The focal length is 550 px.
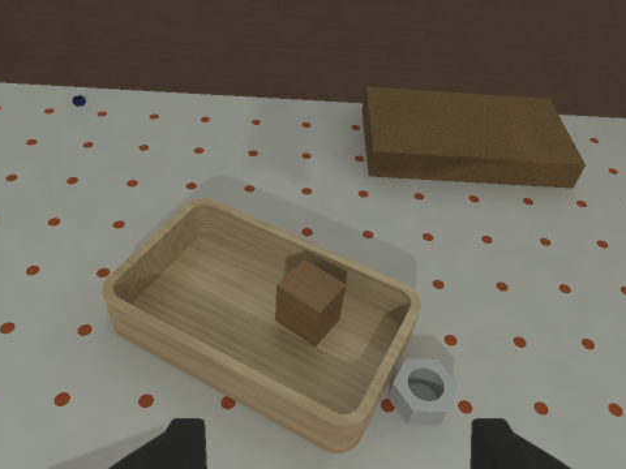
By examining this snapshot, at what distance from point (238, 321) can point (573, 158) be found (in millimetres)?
302

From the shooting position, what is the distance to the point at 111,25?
2.056 metres

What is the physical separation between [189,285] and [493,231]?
0.229 metres

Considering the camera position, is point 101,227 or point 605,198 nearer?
point 101,227

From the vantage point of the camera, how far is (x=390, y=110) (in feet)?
1.566

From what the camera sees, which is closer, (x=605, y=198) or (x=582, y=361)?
(x=582, y=361)

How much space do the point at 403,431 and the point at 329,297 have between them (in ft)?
0.275

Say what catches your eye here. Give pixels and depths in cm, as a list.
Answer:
- box (467, 138): 45.6 cm
- nut (428, 378): 31.9 cm
- tray (235, 314): 34.6 cm
- block (309, 302): 31.3 cm

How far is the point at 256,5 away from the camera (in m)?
2.262

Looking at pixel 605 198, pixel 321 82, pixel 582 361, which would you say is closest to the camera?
pixel 582 361

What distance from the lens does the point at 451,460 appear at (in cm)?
29.4

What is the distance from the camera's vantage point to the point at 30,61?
6.040 ft

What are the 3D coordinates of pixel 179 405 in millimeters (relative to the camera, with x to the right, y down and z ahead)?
(-74, 94, 305)

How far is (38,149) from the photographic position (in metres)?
0.448

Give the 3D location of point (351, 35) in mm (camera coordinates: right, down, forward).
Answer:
(149, -771, 2141)

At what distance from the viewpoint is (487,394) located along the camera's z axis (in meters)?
0.323

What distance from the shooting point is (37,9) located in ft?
6.884

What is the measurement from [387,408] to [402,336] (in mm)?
42
